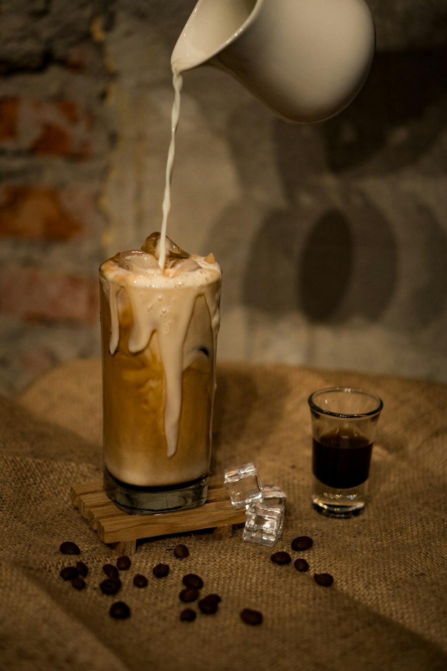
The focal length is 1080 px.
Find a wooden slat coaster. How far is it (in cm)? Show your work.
Position in the image: (154, 523)
Edges: (82, 515), (244, 515)
Size in the image = 244 - 82 = 162 px
Real size ≈ 8.5 cm
Depth = focal length * real size / size in the image = 1080 * 8.5 / 162 = 56.7 cm
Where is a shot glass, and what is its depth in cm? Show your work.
Position in the image: (342, 449)
Edges: (338, 516), (346, 387)
Size in the image = sqrt((346 - 338)^2 + (516 - 387)^2) = 129 px
Real size ≈ 7.2 cm
Depth = focal length * real size / size in the image = 1080 * 7.2 / 129 = 60.3 cm
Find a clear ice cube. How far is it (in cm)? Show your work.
Position in the image: (169, 248)
Edges: (144, 241), (189, 255)
Size in the image = sqrt((189 - 144)^2 + (255 - 241)^2) = 47 px
Real size ≈ 2.4 cm
Depth = focal length * real size / size in the image = 1080 * 2.4 / 47 = 55.1 cm
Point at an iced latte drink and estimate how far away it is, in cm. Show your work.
Position in the image: (158, 376)
Edges: (156, 511), (158, 235)
Size in the image = sqrt((158 - 156)^2 + (511 - 235)^2) = 276 px
Real size ≈ 14.1 cm
Depth = focal length * real size / size in the image = 1080 * 14.1 / 276 = 55.2 cm
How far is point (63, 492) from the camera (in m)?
0.609
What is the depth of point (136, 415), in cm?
55.2
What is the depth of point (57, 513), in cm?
58.8
